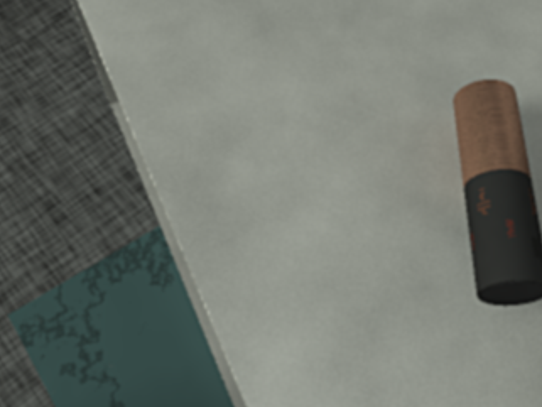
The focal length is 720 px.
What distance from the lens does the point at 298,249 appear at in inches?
8.89

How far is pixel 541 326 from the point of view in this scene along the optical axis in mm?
211

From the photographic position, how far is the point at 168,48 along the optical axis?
26.6 centimetres

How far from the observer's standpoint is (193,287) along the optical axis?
0.497 m

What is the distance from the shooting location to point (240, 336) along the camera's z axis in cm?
21.3

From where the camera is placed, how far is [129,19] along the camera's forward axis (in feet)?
0.895

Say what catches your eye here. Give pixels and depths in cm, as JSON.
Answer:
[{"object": "battery", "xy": [498, 196], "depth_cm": 20.9}]

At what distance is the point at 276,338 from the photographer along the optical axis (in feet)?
0.698

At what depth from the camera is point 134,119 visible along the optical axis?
251 millimetres
